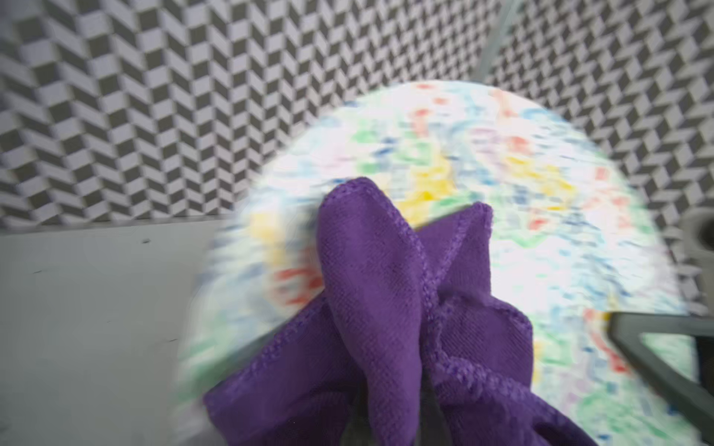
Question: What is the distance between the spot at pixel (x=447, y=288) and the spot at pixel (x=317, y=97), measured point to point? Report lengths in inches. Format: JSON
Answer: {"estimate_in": 18.7}

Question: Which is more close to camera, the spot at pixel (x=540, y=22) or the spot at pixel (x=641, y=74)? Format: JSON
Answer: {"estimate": "spot at pixel (x=641, y=74)"}

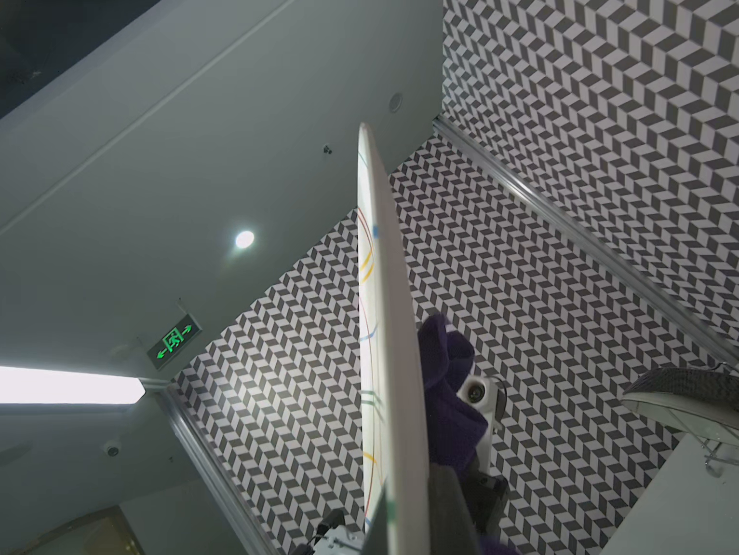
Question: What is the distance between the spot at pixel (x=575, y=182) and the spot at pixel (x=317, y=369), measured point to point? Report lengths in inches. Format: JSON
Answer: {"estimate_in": 28.3}

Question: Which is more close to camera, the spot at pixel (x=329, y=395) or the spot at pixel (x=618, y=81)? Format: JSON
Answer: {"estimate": "spot at pixel (x=618, y=81)"}

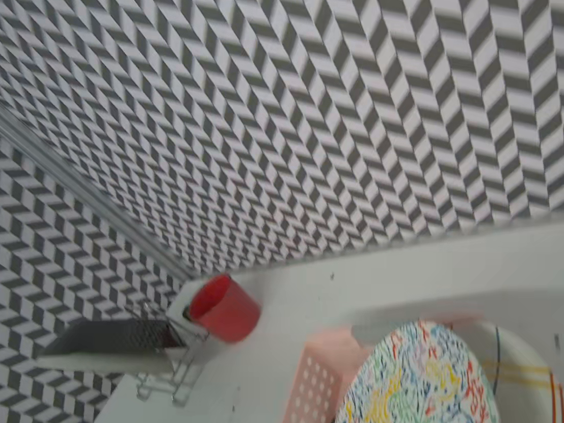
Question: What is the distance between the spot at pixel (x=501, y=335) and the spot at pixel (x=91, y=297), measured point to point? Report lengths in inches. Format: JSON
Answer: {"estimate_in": 31.9}

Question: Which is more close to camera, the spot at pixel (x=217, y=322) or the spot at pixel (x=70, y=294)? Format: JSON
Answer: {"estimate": "spot at pixel (x=217, y=322)"}

